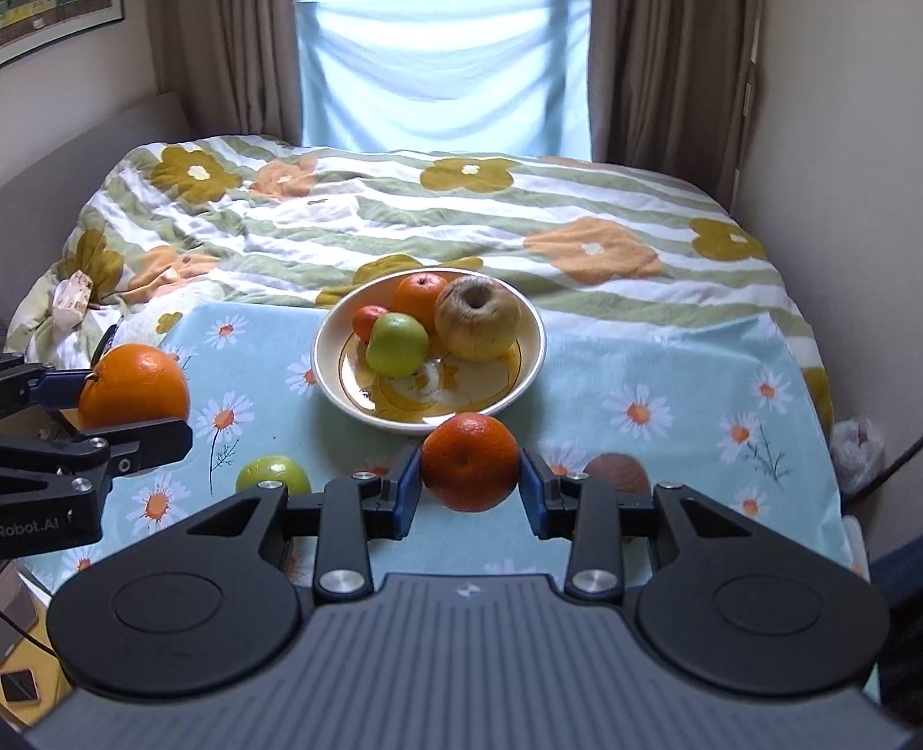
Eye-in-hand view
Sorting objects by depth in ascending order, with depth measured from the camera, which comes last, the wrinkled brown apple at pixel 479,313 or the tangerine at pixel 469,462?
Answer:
the wrinkled brown apple
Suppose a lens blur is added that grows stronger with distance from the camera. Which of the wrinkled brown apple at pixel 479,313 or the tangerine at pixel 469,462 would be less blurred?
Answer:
the tangerine
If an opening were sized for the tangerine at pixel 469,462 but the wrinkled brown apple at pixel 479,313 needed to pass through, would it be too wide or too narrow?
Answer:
too narrow
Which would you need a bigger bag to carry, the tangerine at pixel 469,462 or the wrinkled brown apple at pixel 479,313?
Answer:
the wrinkled brown apple
